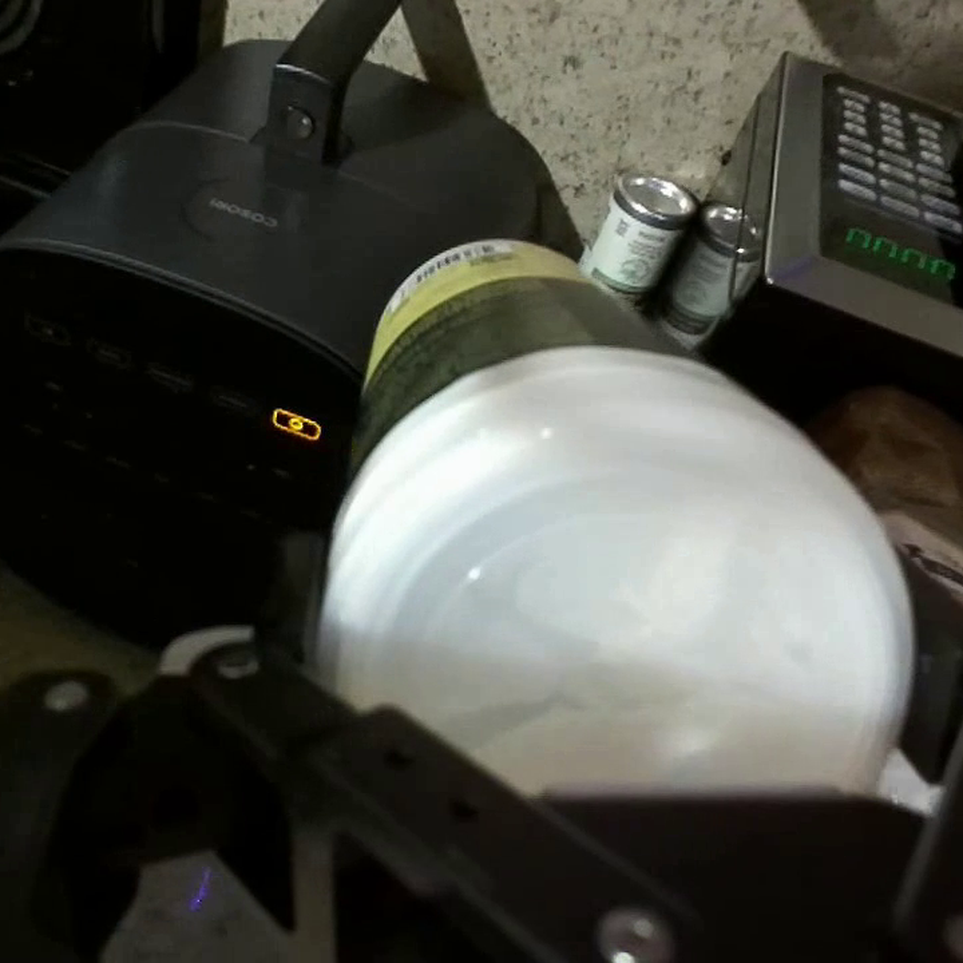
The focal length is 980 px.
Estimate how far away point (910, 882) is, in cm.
7.9
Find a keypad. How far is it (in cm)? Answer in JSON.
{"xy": [891, 142], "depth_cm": 46.1}
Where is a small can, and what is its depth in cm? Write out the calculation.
Location: (653, 205)
Opposite edges: (606, 217), (672, 253)
Size in pixels = sqrt((672 - 606)^2 + (253 - 217)^2) = 75 px
Actual size: about 4.6 cm
Depth = focal length * actual size / size in pixels = 980 * 4.6 / 75 = 60.1 cm
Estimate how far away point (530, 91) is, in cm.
61.6
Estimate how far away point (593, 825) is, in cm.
9.1
